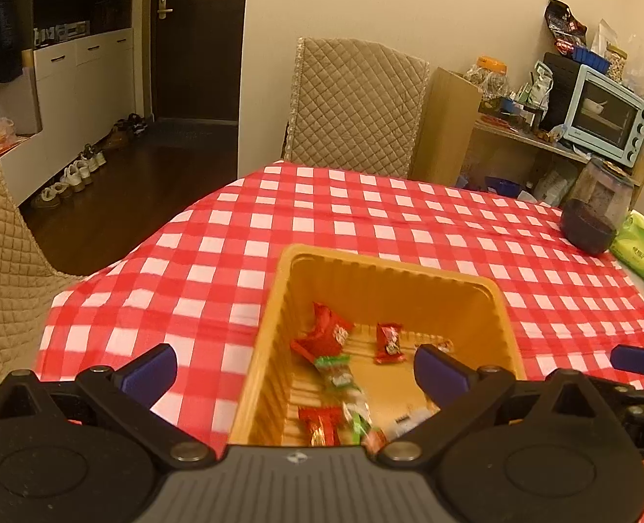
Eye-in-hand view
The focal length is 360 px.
- the dark jar at <594, 219> depth from viewpoint: 51.6 cm
- closer to camera (the surface at <254, 13> vs the orange plastic tray at <384, 270>): The orange plastic tray at <384, 270>
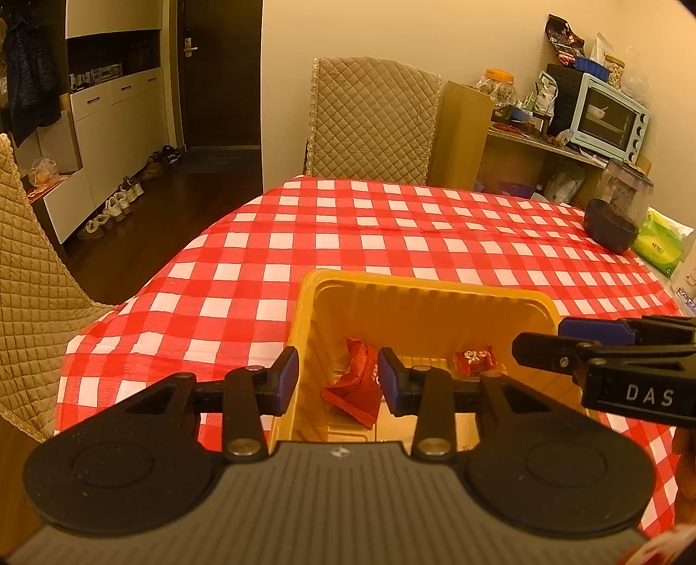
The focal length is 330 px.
- the yellow plastic tray at <417, 291> depth from viewpoint: 23.8 cm
- closer to camera (the small candy at <473, 360> vs the checked table at <391, 226>): The small candy
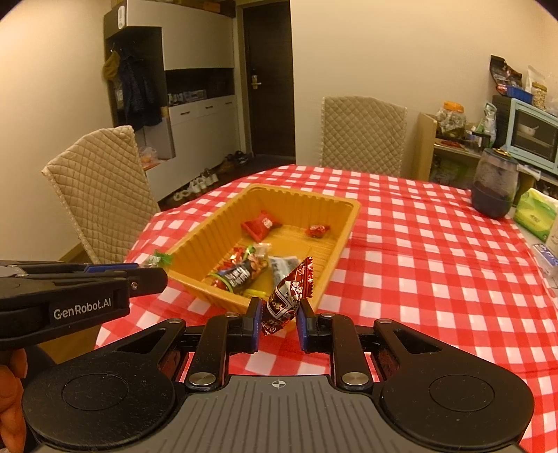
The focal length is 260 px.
- the surface at <109, 230> depth from viewpoint: 82.3 cm
- closer to camera (the green snack at <159, 260> vs the red-brown snack at <288, 296>): The red-brown snack
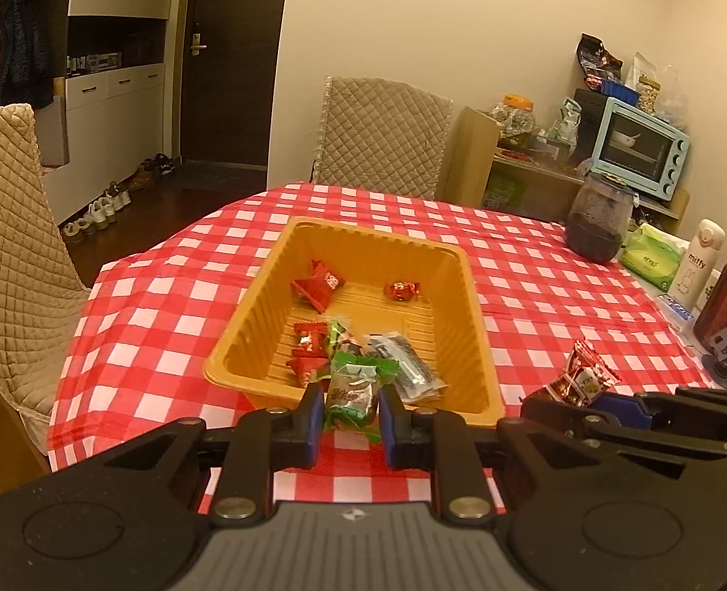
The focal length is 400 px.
- the surface at <443, 100> depth from viewpoint: 120.1 cm
- closer to camera (the surface at <566, 490> vs the orange tray at <476, 332>): The surface at <566, 490>
